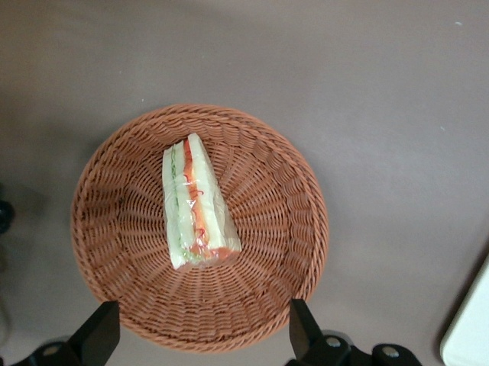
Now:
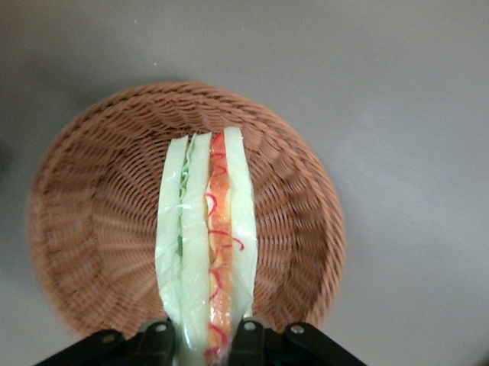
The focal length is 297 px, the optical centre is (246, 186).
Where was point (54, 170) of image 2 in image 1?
[86, 199]
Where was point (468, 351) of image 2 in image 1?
[456, 267]
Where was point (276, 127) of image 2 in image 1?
[246, 121]
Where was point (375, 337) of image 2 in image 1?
[377, 276]
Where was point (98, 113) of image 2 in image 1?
[111, 145]
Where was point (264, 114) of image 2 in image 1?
[234, 114]
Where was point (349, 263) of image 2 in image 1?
[337, 218]
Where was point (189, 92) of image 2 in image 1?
[174, 112]
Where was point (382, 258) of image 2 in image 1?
[363, 207]
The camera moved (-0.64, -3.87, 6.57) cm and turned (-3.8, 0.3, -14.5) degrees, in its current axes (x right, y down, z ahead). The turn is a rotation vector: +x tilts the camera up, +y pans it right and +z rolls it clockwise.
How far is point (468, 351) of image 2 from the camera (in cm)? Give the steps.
In image 1: (456, 267)
Lens distortion: small
Corrected for the turn = (456, 267) rotated by (3.8, -0.3, 14.5) degrees = (425, 294)
Disparity in y = 294 - 351 = -57 px
Pixels from centre = 294 - 186 = 108 px
Depth = (focal length * move down - pixels from centre * move ahead) / disparity = (297 * (-3.87) - 108 * 6.57) / (-57) = (-1149.39 - 709.56) / (-57) = -1858.95 / (-57) = 32.6 cm
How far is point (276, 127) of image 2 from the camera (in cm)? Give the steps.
In image 1: (246, 121)
Lens distortion: small
Corrected for the turn = (246, 121) rotated by (3.8, -0.3, 14.5) degrees = (264, 102)
Disparity in y = 102 - 127 = -25 px
Pixels from centre = 102 - 186 = -84 px
Depth = (focal length * move down - pixels from centre * move ahead) / disparity = (297 * (-3.87) - (-84) * 6.57) / (-25) = (-1149.39 - (-551.88)) / (-25) = -597.51 / (-25) = 23.9 cm
